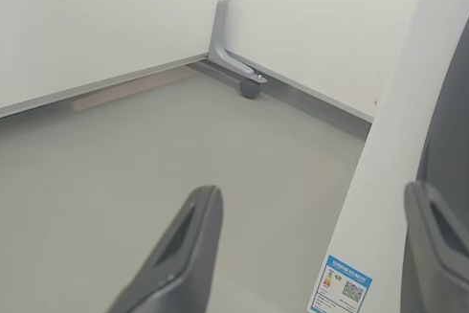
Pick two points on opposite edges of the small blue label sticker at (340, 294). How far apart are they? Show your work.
Physical size ≈ 6.1 cm
Edges: (317, 285), (362, 304)
Size in pixels = sqrt((362 - 317)^2 + (304 - 285)^2) = 49 px
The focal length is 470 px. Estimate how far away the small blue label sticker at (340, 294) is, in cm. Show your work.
Depth = focal length * physical size / size in pixels = 470 * 6.1 / 49 = 58.5 cm
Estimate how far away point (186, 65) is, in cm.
133.9
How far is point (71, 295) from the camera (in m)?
0.613
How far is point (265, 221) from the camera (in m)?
0.832
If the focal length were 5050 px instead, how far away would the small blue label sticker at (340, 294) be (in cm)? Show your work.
Depth = focal length * physical size / size in pixels = 5050 * 6.1 / 49 = 628.7 cm
